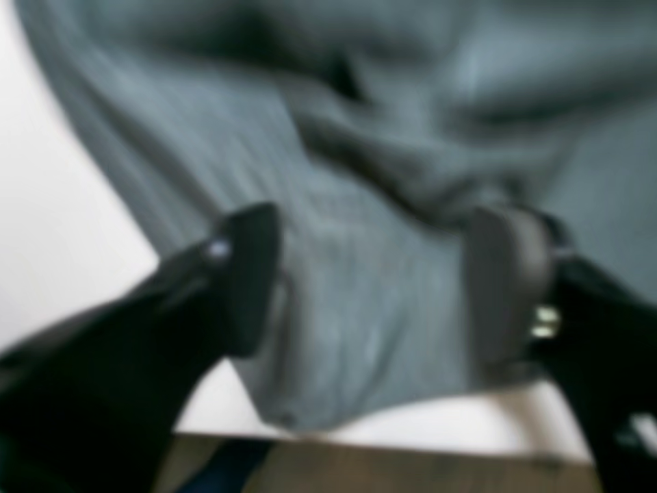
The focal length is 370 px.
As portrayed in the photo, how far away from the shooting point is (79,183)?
168mm

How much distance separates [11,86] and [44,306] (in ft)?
0.307

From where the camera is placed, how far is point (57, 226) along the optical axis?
17.5 centimetres

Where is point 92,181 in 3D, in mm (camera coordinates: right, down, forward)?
(-95, -26, 165)

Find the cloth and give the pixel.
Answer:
(378, 103)

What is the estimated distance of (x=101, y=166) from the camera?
0.155 meters

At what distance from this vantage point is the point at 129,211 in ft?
0.505

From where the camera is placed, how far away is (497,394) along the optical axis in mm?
130

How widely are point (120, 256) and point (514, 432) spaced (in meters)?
0.173

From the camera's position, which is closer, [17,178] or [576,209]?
[576,209]

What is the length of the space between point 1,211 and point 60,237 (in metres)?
0.032

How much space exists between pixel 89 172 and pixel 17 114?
4.0 centimetres

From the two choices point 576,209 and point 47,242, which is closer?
point 576,209

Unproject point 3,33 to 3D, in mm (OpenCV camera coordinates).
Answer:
(-128, -85, 164)

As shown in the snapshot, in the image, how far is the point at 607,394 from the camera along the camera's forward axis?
0.197 ft

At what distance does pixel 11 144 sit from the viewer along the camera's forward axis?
0.174 meters

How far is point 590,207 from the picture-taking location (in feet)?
0.352
